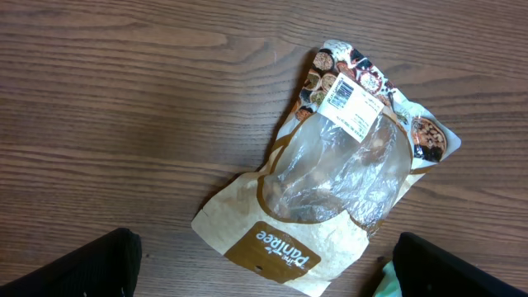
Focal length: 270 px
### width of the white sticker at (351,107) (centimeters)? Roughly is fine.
4cm

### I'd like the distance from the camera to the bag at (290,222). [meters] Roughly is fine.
0.22m

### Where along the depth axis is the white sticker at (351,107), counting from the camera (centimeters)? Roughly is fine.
22cm

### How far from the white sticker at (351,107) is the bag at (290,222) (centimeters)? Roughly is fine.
11cm

